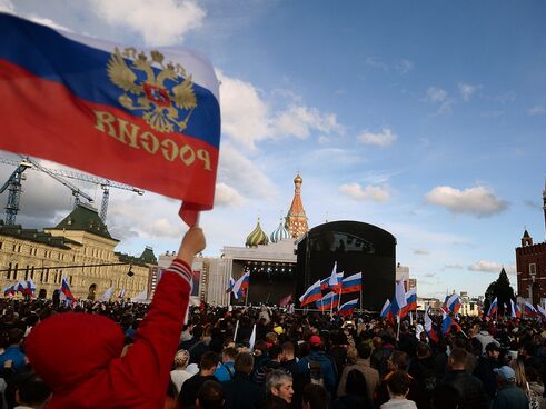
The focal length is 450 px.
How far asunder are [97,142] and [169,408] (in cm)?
249

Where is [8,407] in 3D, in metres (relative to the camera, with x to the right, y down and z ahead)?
(-2.67, 2.05, 4.64)

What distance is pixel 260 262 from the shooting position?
5954 centimetres

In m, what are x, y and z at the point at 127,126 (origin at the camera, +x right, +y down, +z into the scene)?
(-0.84, -0.45, 2.62)

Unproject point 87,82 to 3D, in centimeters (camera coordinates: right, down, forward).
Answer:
(-104, -68, 255)

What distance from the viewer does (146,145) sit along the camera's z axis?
2654mm

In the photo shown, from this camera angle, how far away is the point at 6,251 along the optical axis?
66805mm

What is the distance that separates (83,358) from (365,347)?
228 inches

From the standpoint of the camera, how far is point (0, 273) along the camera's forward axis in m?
66.3

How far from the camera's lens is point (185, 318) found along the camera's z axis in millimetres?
2221

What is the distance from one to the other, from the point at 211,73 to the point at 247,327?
36.4ft

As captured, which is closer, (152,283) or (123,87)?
(123,87)

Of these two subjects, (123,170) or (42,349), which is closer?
(42,349)

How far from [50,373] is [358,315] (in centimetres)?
3571

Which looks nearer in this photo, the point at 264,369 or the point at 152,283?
the point at 264,369

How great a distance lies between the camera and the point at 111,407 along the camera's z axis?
189 centimetres

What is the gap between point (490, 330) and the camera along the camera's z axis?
1652 cm

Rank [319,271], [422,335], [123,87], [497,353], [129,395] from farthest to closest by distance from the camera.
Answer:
[319,271]
[422,335]
[497,353]
[123,87]
[129,395]

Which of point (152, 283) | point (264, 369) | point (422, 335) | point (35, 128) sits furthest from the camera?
point (152, 283)

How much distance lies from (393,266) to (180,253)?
4226 centimetres

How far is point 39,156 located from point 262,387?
179 inches

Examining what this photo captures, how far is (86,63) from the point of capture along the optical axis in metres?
2.61

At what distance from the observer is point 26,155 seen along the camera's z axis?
7.32 ft
